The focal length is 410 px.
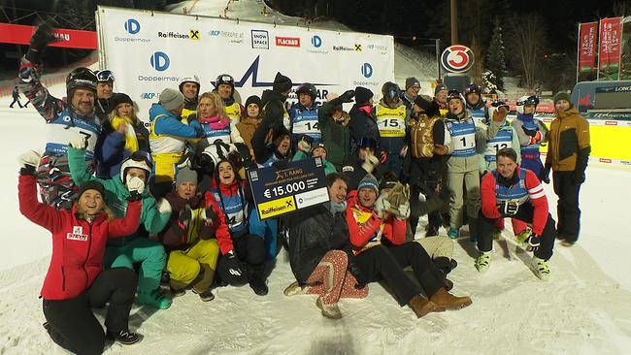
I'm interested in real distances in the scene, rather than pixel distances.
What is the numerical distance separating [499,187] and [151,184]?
11.4ft

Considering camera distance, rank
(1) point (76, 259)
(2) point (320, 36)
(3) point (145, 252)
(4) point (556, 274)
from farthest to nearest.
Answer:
(2) point (320, 36)
(4) point (556, 274)
(3) point (145, 252)
(1) point (76, 259)

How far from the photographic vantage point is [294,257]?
3.61 meters

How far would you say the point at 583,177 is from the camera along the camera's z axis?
4.85m

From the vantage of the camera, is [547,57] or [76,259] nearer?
[76,259]

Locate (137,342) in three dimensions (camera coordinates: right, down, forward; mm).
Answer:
(-1312, 1219, 3000)

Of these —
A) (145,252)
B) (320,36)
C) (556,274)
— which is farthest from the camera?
(320,36)

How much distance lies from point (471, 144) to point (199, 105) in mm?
3215

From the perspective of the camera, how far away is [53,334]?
2.98 metres

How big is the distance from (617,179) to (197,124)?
28.0 feet

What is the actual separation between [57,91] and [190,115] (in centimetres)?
2185

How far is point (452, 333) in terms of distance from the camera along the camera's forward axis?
3061 millimetres

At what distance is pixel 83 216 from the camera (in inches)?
114

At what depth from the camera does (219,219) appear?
3811 millimetres

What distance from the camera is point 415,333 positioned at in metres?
3.08

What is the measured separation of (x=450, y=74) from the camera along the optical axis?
8.18 m

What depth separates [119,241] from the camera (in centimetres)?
346

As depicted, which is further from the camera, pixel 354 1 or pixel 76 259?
pixel 354 1

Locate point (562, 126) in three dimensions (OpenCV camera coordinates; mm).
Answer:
(2974, -613, 4902)

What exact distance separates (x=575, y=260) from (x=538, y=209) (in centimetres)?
92

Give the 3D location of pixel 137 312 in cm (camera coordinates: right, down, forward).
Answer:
(-150, 114, 343)

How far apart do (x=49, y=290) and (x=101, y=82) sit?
242 cm

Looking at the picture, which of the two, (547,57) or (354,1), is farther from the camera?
(354,1)
